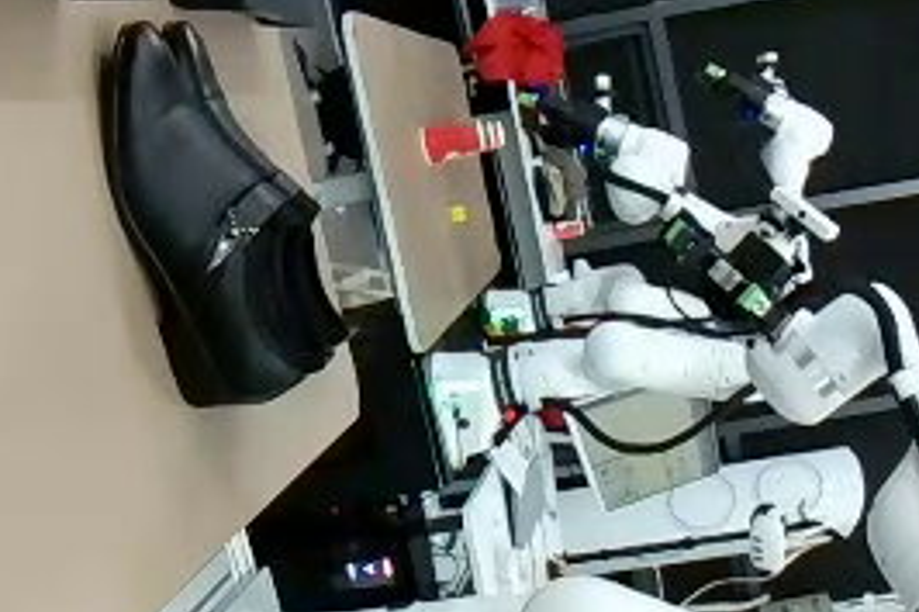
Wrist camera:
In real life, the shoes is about 265 mm long.
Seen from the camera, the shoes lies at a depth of 801 mm.
